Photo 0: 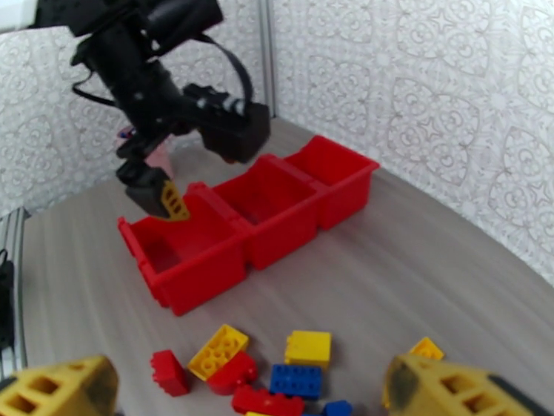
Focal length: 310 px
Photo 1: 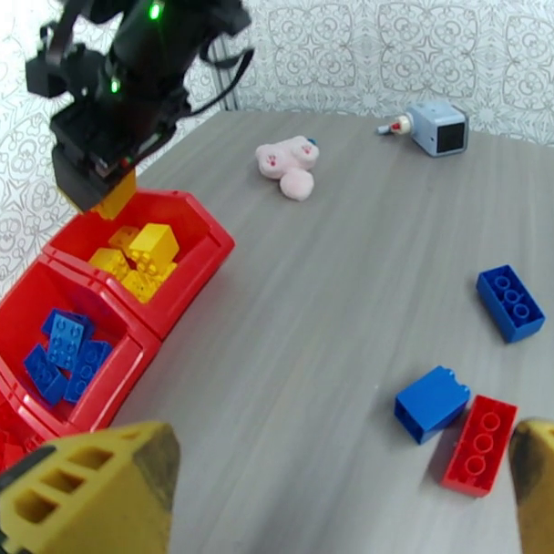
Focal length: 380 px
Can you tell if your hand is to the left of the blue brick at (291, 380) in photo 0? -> yes
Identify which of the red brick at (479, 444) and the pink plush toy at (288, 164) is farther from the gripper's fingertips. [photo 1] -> the pink plush toy
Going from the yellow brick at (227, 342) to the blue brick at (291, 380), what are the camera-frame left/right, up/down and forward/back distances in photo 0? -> 6.3 cm to the right, 2.4 cm down, 4.4 cm back
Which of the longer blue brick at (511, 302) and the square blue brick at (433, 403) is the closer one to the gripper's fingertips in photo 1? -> the square blue brick
